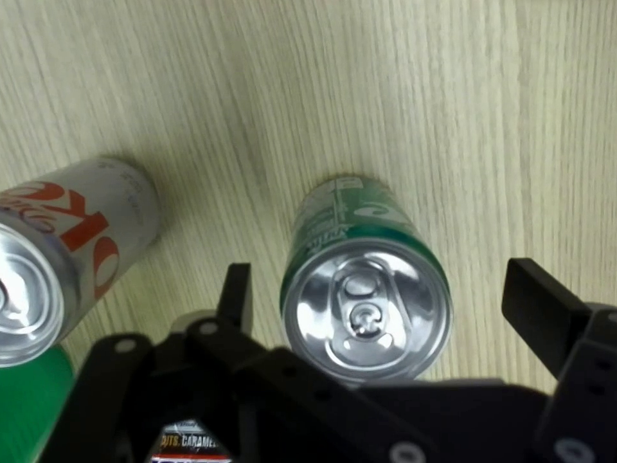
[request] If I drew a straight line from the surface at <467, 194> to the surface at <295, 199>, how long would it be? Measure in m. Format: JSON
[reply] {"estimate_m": 0.088}
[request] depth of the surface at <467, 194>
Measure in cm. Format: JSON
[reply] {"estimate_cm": 24.5}
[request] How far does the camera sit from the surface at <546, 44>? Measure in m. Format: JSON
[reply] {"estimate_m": 0.223}
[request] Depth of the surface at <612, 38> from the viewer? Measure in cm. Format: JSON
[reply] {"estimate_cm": 22.2}
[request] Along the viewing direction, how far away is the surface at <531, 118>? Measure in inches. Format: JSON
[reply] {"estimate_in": 9.1}
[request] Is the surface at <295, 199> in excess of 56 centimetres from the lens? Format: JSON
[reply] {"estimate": false}
